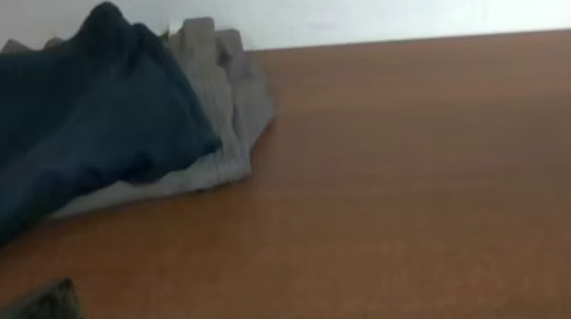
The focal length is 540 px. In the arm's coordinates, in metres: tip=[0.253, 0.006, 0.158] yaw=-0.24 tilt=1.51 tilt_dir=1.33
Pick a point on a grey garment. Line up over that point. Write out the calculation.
Grey garment: at (222, 70)
Spot straight below the gripper: below the picture
Gap right in the picture ≈ -0.130 m
Gap up in the picture ≈ 0.402 m
Picture right, in the arm's axes = (cos(yaw), sin(yaw)) = (cos(-0.24), sin(-0.24)) = (0.971, -0.238)
Picture up, in the arm's axes = (-sin(yaw), cos(yaw)) = (0.238, 0.971)
Move = gap right * picture right + gap up * picture up = -0.130 * (0.971, -0.238) + 0.402 * (0.238, 0.971) = (-0.031, 0.421) m
Goal = tip + move = (0.253, 0.006) + (-0.031, 0.421) = (0.222, 0.427) m
Distance to move = sqrt((-0.031)^2 + 0.421^2) = 0.422 m
Lined up to begin with (within 0.02 m)? 0.422 >= 0.02, so no
